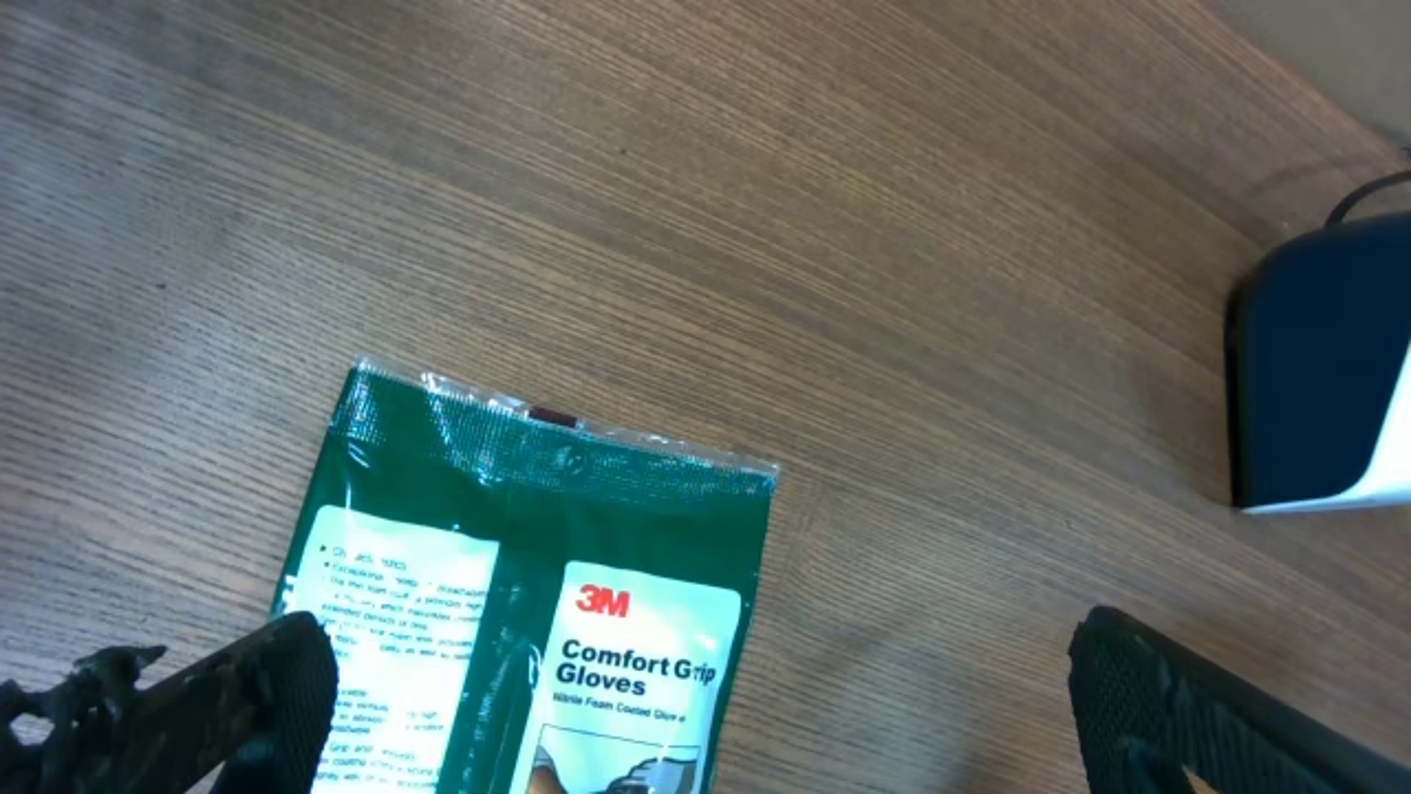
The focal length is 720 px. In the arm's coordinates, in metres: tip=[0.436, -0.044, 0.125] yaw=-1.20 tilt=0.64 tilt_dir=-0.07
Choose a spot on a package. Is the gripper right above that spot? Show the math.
Package: pixel (521, 565)
Going straight down, the gripper lands at: (575, 556)
Error right in the image ≈ -0.016 m
Error up in the image ≈ -0.002 m
Image right, in the arm's axes = (cos(yaw), sin(yaw)) = (cos(-1.20), sin(-1.20)) = (0.362, -0.932)
Image up, in the arm's axes = (-sin(yaw), cos(yaw)) = (0.932, 0.362)
Move = error right · image right + error up · image up = -0.016 · (0.362, -0.932) + (-0.002) · (0.932, 0.362) = (-0.008, 0.014) m
Target = tip + move = (0.436, -0.044) + (-0.008, 0.014) = (0.428, -0.030) m
Length of the move = √((-0.008)² + 0.014²) = 0.016 m
Lined up (within 0.02 m)? 0.016 < 0.02, so yes
